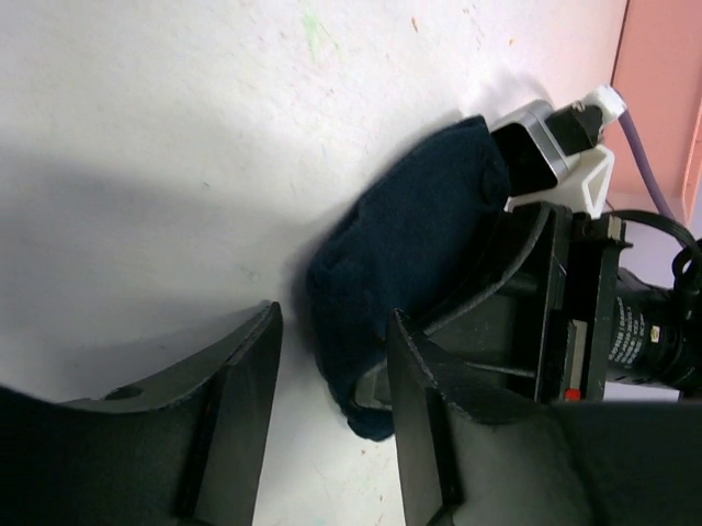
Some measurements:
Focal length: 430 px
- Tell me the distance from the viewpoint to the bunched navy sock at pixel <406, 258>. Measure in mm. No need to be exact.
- 189 mm
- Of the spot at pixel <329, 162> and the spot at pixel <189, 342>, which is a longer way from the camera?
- the spot at pixel <329, 162>
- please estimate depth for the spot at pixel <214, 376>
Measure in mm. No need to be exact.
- 85 mm
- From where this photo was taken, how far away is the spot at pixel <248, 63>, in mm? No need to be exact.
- 129 mm
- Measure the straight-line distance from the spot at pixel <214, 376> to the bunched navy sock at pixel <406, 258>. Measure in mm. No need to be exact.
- 119 mm
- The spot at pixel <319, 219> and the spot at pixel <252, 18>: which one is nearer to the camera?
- the spot at pixel <252, 18>
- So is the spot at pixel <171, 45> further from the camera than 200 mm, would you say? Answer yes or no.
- no
